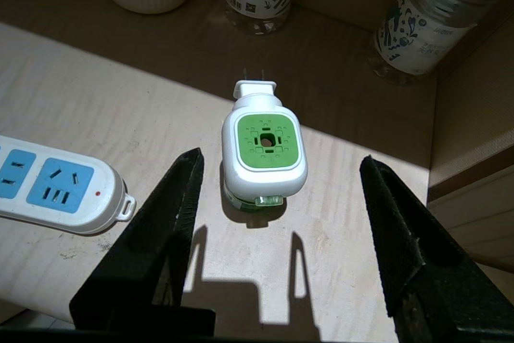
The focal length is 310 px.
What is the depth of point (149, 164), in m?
0.257
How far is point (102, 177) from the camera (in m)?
0.219
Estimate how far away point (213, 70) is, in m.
0.301
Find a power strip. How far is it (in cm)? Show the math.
Pixel: (25, 181)
Edge pixels: (27, 221), (44, 146)
Apparent span = sqrt((44 - 27)**2 + (221 - 146)**2) = 77 px
Physical span ~ 5.3 cm
Distance = focal length * physical span / apparent span = 310 * 5.3 / 77 = 21.3 cm
